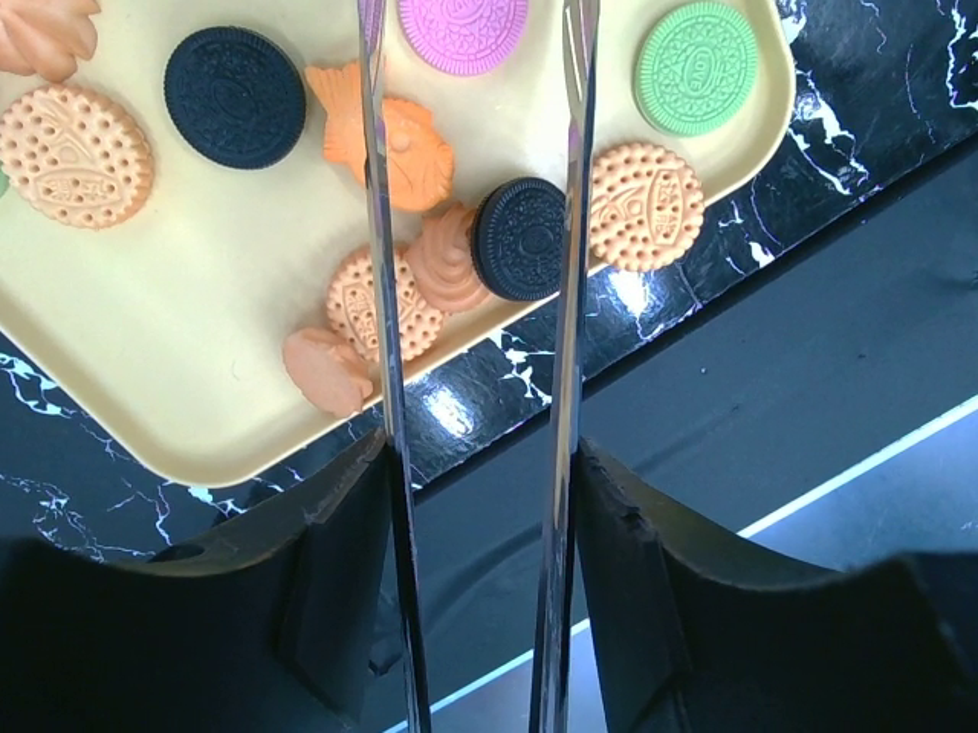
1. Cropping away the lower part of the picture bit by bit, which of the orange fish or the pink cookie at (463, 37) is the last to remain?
The pink cookie
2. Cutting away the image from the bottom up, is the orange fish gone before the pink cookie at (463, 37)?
Yes
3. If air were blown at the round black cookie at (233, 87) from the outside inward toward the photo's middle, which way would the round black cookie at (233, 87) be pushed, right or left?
Right
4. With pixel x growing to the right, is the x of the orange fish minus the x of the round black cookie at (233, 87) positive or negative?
Positive
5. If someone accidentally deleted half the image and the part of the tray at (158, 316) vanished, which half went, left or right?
Left
